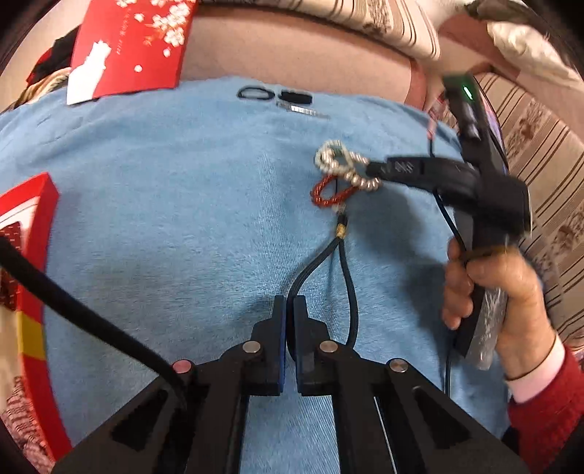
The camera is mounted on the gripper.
In the depth comparison of point (235, 318) and point (152, 159), the closer one is point (235, 318).
The straight-line distance between point (106, 292) and point (235, 318) is 86 millimetres.
The distance separating point (326, 146) and point (351, 214) is roughly 97 millimetres.
Point (351, 214) is more remote from the camera than point (468, 319) by 74 millimetres.
In this photo, of point (106, 292) and point (326, 146), the more distant one is point (326, 146).
Point (123, 329) lies at roughly 96 millimetres from the camera.
Point (468, 319) and point (123, 329) are 228 millimetres apart.
